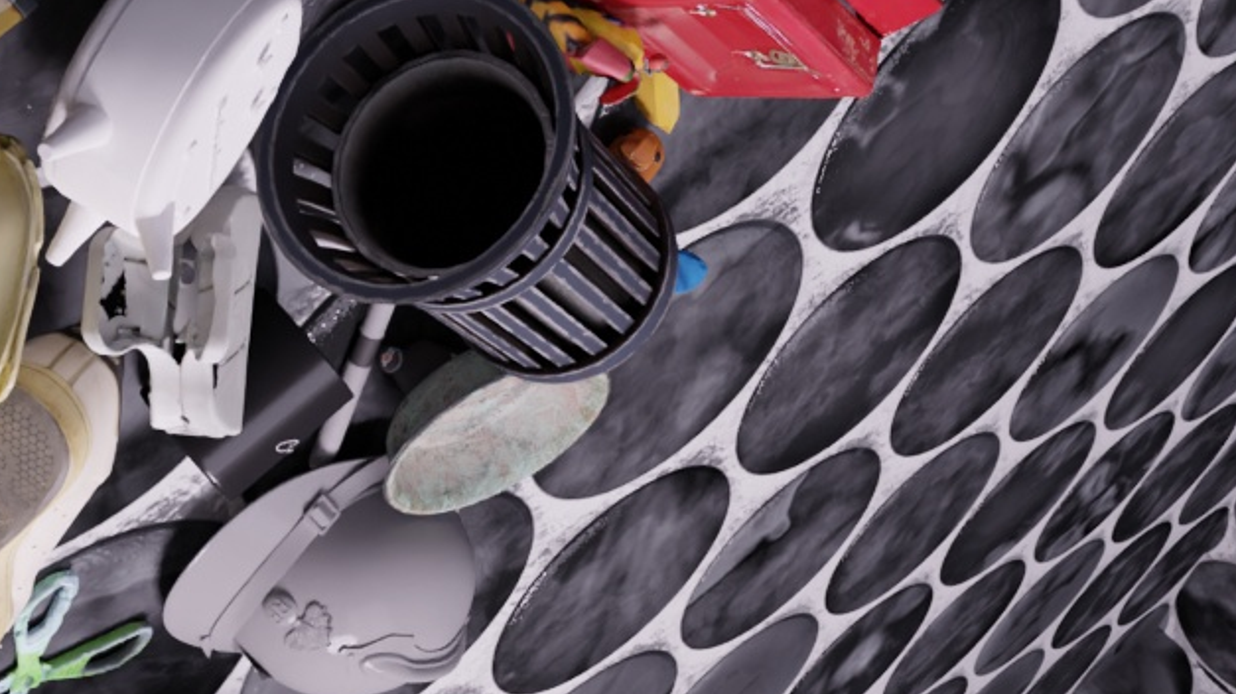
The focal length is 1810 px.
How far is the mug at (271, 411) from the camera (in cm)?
99.7
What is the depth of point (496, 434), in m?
1.10
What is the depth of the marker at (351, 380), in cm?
109.8
